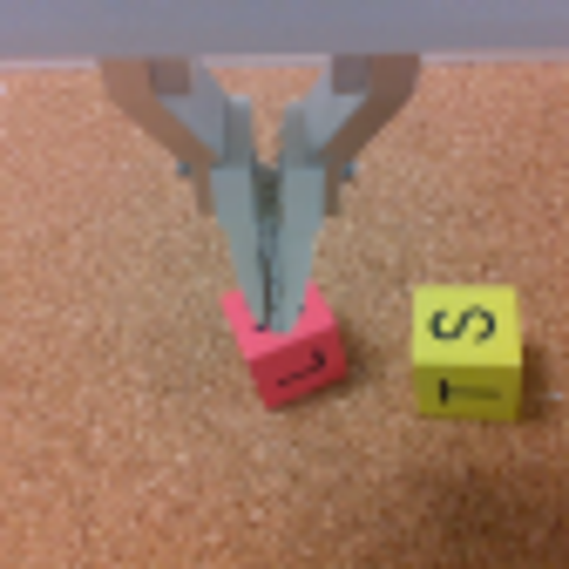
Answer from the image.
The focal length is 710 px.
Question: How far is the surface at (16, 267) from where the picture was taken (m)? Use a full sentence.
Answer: The z-distance from the camera to the surface at (16, 267) is 0.345 m.

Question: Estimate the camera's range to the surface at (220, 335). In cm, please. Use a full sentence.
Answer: The z-distance from the camera to the surface at (220, 335) is 29.9 cm.

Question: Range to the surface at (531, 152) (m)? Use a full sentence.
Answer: The surface at (531, 152) sits 0.338 m from the camera.

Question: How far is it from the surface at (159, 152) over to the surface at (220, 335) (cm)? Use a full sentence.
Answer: The distance separating the surface at (159, 152) and the surface at (220, 335) is roughly 13.3 cm.

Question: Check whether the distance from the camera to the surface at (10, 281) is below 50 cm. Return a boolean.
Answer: True

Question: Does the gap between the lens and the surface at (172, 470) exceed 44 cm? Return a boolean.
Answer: False

